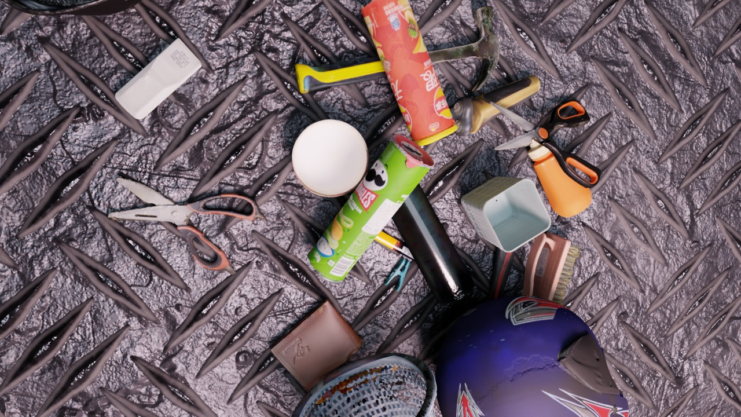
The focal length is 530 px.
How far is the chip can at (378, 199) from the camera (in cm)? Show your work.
Edge pixels: (417, 145), (318, 271)
Actual span parallel to the image plane ≈ 23.6 cm
Apparent span = √((417 - 318)² + (271 - 145)²) = 160 px
Distance = focal length · actual span / apparent span = 530 · 23.6 / 160 = 78.2 cm
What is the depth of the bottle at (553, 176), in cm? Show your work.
Edge pixels: (527, 150), (587, 208)
Actual span parallel to the image plane ≈ 13.8 cm
Apparent span = √((587 - 527)² + (208 - 150)²) = 83 px
Distance = focal length · actual span / apparent span = 530 · 13.8 / 83 = 88.1 cm
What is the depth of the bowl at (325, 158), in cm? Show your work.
Edge pixels: (329, 119), (329, 197)
Actual span parallel to the image plane ≈ 11.8 cm
Apparent span = 197 - 119 = 78 px
Distance = focal length · actual span / apparent span = 530 · 11.8 / 78 = 80.2 cm
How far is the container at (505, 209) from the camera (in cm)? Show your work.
Edge pixels: (476, 232), (539, 194)
Actual span parallel to the image plane ≈ 11.7 cm
Apparent span = √((539 - 476)² + (232 - 194)²) = 74 px
Distance = focal length · actual span / apparent span = 530 · 11.7 / 74 = 83.8 cm
